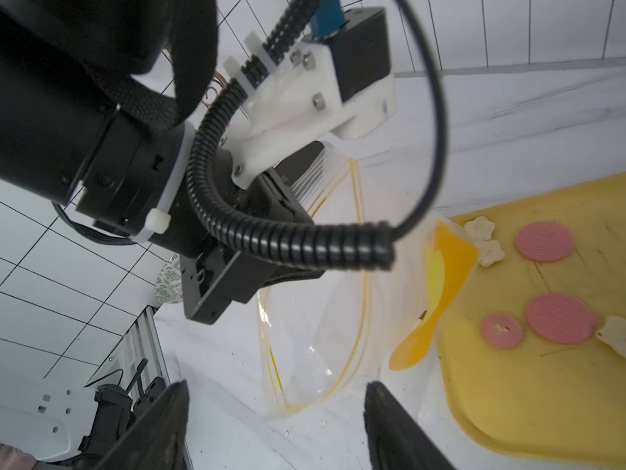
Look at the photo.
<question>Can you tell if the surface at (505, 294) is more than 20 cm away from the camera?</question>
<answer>yes</answer>
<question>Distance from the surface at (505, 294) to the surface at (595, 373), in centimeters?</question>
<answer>8 cm</answer>
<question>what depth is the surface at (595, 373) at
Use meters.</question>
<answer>0.25 m</answer>
